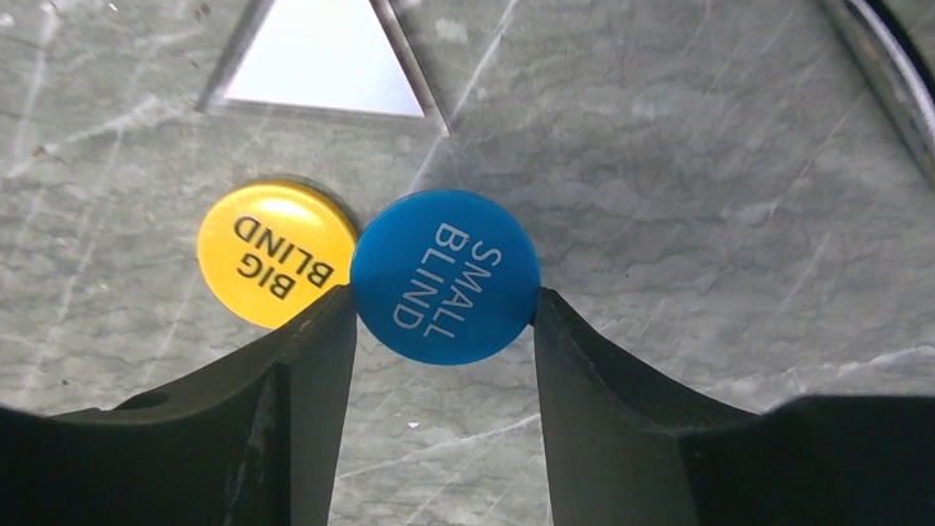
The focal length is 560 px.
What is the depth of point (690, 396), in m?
0.077
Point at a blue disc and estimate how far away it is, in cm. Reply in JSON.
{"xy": [445, 270], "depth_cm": 13.8}
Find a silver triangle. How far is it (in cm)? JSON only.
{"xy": [317, 59], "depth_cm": 14.7}
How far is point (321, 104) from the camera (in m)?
0.152
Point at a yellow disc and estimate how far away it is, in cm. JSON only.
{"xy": [276, 241], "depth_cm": 16.9}
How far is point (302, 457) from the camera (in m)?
0.093
